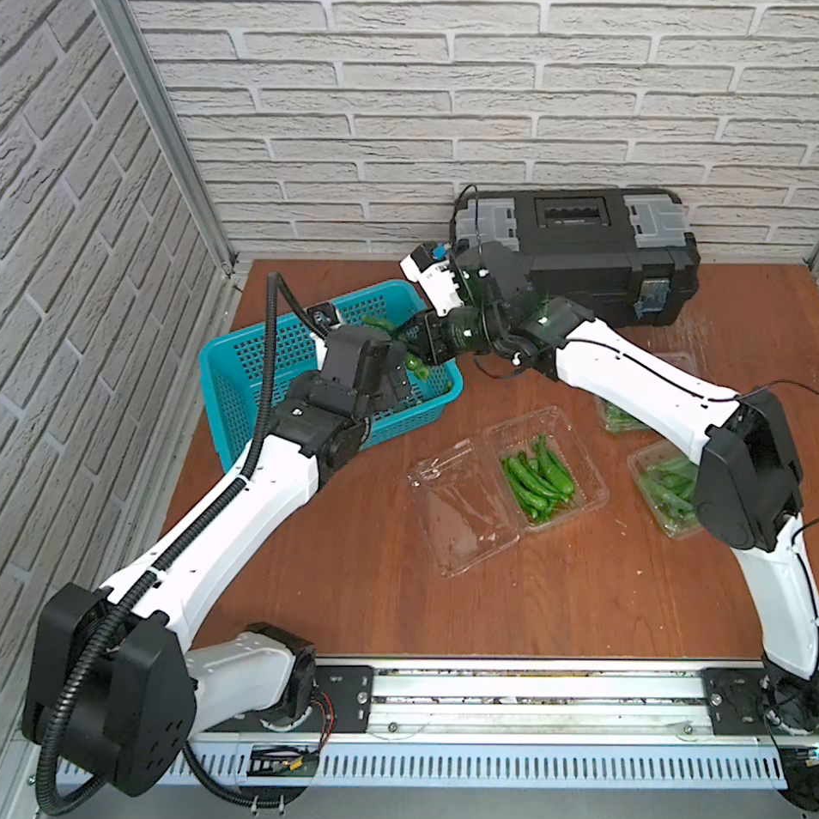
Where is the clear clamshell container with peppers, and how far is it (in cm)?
(486, 490), 96.0 cm
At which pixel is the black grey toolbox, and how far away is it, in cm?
(633, 251), 100.9 cm
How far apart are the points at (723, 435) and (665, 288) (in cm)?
51.8
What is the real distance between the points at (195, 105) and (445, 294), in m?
0.587
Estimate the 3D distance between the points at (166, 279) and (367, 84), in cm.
47.5
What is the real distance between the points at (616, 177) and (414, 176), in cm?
36.9
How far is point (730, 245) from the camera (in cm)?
126.0
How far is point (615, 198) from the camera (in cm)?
109.1
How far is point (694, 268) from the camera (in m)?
1.018
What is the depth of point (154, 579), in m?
0.437
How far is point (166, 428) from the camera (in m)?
1.049
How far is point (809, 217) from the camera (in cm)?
120.1
